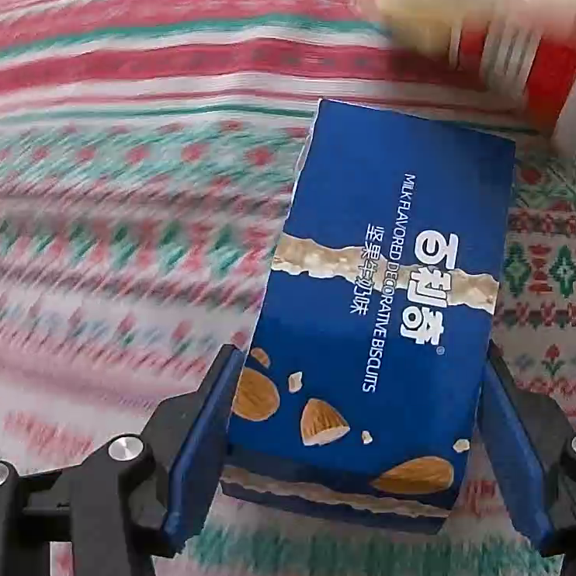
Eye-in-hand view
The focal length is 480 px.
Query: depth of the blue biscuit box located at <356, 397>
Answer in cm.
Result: About 9.3 centimeters from the camera.
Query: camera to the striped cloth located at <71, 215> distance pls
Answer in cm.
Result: Around 14.1 centimeters.
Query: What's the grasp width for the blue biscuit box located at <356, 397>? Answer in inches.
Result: Somewhere near 1.9 inches.
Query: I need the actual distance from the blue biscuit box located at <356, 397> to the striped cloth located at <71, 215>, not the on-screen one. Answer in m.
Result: Straight line: 0.114 meters.
